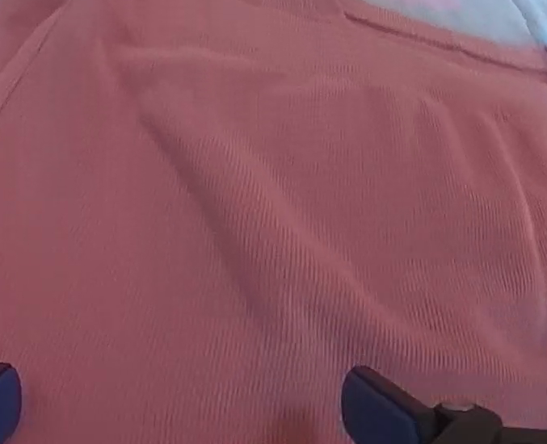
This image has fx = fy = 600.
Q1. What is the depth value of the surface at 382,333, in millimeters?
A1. It's 197 millimeters away.

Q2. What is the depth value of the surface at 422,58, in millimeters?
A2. It's 318 millimeters away.

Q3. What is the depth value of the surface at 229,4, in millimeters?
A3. It's 303 millimeters away.

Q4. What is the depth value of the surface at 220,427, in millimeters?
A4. It's 162 millimeters away.

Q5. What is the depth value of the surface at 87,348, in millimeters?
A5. It's 165 millimeters away.

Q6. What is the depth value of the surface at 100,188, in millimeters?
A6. It's 203 millimeters away.

